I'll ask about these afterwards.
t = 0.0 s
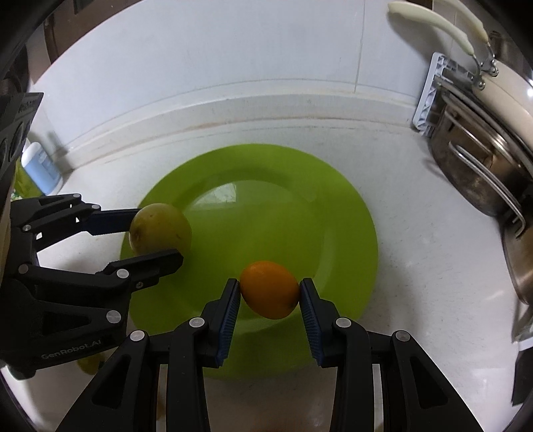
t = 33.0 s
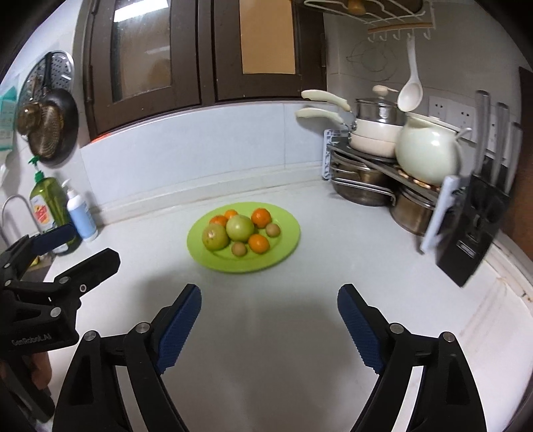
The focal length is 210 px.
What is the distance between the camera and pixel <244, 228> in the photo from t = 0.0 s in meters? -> 0.175
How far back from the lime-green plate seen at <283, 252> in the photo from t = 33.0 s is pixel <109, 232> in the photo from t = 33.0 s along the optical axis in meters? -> 0.106
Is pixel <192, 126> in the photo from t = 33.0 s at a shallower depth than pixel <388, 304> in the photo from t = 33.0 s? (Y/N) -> N
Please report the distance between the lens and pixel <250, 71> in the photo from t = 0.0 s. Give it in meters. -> 0.228
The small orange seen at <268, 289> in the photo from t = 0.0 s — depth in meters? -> 0.108
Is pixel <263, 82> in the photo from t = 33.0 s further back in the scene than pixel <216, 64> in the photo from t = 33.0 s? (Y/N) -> Y
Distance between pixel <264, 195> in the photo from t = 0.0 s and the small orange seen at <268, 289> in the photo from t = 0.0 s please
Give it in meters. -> 0.108
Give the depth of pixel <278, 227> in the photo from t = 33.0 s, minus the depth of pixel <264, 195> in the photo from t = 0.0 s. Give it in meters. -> 0.198
